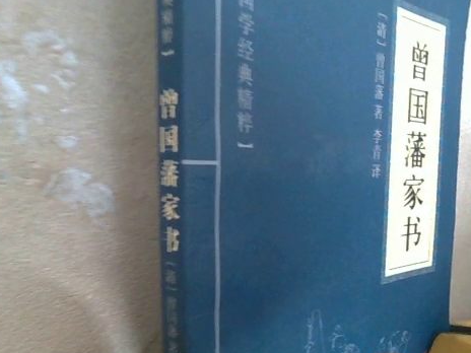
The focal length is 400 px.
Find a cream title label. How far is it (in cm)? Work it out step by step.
Location: (416, 132)
Endpoints: (409, 274), (421, 14)
Size in pixels = sqrt((421 - 409)^2 + (274 - 14)^2) = 260 px
Real size ≈ 9.2 cm
Distance = focal length * real size / size in pixels = 400 * 9.2 / 260 = 14.2 cm
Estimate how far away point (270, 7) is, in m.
0.098
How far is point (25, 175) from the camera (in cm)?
8.7
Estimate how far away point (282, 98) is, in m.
0.104
